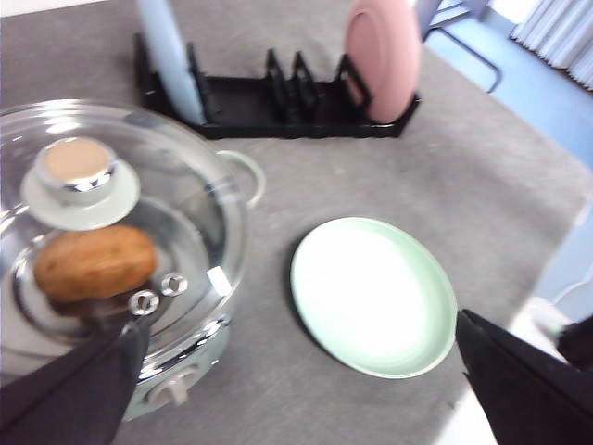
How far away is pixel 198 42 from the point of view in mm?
721

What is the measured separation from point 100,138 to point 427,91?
0.655 metres

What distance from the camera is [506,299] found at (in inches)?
22.51

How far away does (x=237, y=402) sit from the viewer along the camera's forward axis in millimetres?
398

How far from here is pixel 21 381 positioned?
75mm

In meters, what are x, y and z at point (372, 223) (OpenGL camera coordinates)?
(0.086, -0.003, -0.559)

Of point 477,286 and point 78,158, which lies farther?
point 477,286

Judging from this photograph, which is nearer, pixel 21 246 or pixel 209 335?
pixel 209 335

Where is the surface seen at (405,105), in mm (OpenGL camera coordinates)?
(144, 173, -626)

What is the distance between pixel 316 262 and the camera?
1.689 ft

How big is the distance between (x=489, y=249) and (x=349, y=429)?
0.347 m

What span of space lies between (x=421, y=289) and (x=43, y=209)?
42.2 centimetres

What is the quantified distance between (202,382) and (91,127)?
10.03 inches

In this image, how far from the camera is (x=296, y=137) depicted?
646 millimetres

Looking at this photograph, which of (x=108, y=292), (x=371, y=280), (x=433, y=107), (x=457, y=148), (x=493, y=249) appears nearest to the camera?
(x=108, y=292)

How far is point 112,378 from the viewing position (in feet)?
0.289

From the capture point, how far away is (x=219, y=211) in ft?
1.247

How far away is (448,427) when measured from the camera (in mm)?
441

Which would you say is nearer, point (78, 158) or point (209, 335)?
point (78, 158)

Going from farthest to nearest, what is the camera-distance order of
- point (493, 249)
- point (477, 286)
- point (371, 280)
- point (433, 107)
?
point (433, 107) → point (493, 249) → point (477, 286) → point (371, 280)

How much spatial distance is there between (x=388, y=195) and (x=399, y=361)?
10.02 inches

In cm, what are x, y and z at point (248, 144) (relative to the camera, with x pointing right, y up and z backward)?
(-8.6, 11.2, -60.9)

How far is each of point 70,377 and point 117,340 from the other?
0.016 meters
